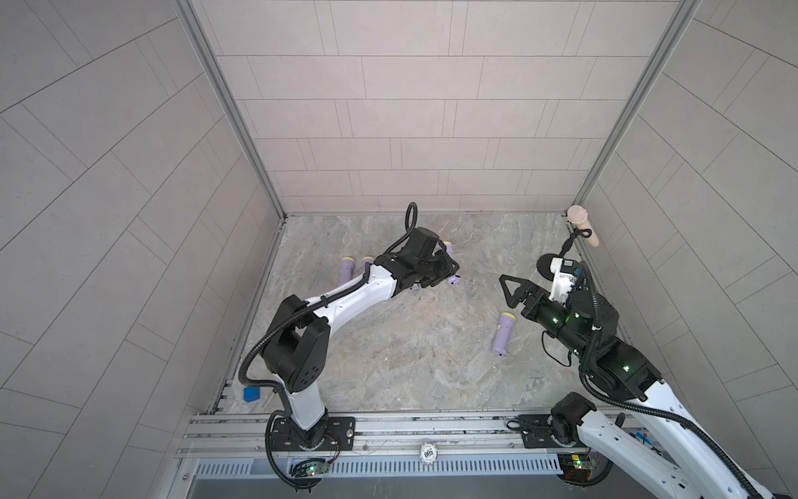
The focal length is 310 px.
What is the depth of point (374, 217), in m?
1.198
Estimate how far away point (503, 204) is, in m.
1.223
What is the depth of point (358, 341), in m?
0.884
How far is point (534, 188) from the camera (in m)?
1.166
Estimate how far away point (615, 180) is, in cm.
100.5
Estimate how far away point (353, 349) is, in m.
0.866
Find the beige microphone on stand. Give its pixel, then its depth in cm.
(577, 214), 82.3 cm
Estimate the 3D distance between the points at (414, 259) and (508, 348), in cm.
43.7
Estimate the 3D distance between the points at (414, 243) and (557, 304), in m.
0.308
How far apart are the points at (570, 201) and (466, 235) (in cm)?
44.0
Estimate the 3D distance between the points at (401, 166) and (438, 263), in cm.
47.3
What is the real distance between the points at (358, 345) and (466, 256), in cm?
47.1
